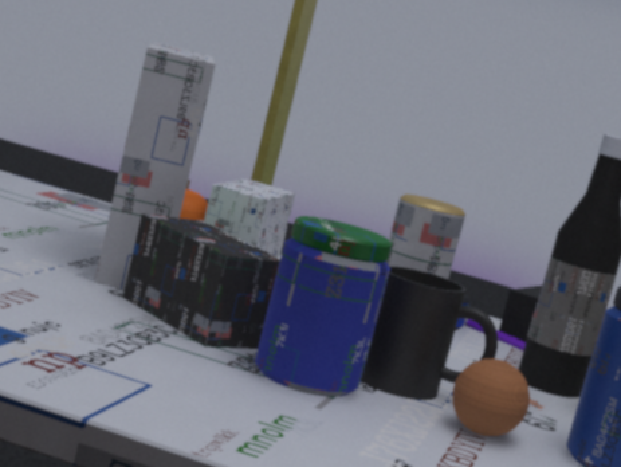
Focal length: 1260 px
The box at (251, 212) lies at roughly 1326 mm from the camera.
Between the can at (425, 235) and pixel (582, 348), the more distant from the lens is the can at (425, 235).
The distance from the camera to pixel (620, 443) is 884 mm.
